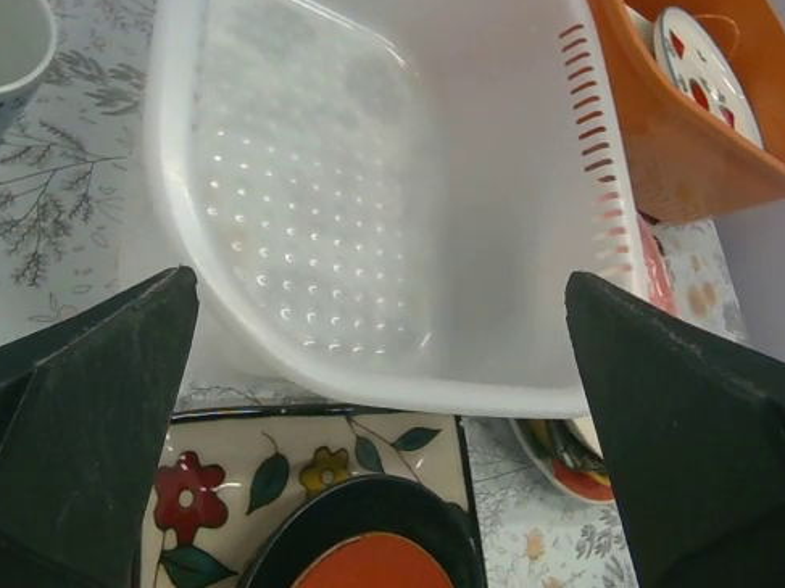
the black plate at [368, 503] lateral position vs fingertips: left by 7 millimetres
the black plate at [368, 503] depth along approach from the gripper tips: 7 millimetres
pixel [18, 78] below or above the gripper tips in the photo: above
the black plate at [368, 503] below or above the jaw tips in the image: below
